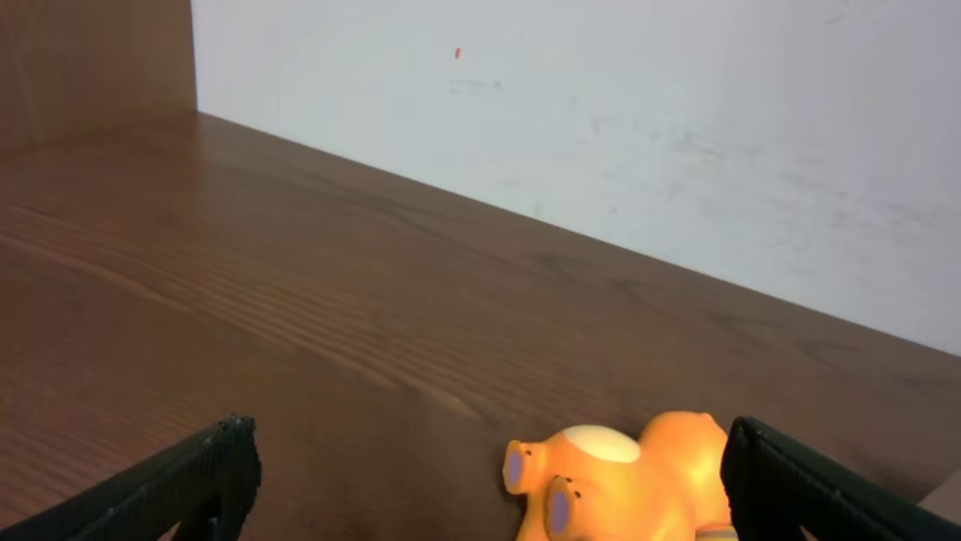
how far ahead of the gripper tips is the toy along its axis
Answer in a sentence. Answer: In the pointing direction, the distance still to close between the jaws and the toy is 81 millimeters.
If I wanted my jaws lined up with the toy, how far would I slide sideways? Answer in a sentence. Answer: Taken left-right from the claw, the toy is located 58 millimeters to the right.
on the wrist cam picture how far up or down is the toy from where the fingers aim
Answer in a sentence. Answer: To line the gripper up with the toy in its own frame, it must move 109 millimeters down.
